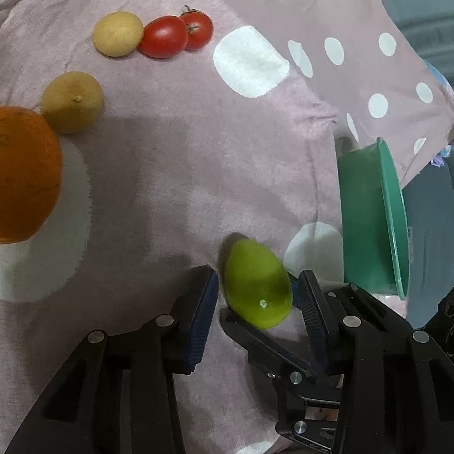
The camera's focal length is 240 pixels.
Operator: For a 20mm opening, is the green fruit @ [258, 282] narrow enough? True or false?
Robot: false
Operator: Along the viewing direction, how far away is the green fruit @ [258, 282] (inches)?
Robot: 4.7in
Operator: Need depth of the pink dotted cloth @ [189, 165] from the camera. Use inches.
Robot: 5.0in
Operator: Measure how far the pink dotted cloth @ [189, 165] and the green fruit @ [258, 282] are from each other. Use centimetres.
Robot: 7.3cm
